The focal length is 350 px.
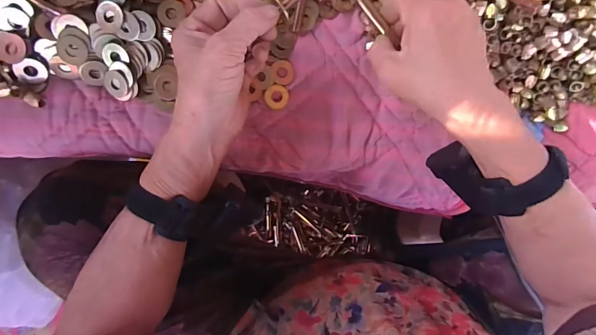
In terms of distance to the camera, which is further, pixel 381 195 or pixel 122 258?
pixel 381 195

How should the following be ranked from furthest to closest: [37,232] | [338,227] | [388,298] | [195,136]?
[338,227]
[388,298]
[37,232]
[195,136]

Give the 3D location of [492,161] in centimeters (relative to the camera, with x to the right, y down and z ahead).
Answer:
(14.7, -0.5, 26.6)

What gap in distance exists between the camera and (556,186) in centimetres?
26.5

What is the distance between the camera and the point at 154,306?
0.296m

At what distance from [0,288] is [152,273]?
0.492m

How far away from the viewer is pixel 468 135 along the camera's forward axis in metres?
0.263

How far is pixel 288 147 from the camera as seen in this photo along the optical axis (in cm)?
35.8

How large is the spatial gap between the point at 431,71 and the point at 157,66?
0.239m

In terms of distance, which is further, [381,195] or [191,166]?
[381,195]

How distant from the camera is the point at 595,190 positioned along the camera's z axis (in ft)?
1.270

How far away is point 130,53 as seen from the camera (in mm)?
315

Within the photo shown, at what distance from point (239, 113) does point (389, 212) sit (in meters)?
0.524

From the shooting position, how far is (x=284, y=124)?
0.354m

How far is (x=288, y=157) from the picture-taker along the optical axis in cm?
36.3

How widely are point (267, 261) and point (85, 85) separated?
0.276m

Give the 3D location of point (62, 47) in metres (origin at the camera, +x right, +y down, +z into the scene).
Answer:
(-0.204, -0.104, 0.305)

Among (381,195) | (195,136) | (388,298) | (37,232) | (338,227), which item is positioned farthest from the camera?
(338,227)

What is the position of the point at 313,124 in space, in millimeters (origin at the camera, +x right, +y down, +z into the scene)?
(16, -43, 357)

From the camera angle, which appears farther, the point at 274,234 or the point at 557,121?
the point at 274,234

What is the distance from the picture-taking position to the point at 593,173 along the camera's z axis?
384 mm

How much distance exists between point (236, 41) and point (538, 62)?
0.326 metres

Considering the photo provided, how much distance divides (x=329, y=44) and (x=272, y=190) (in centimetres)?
44.7
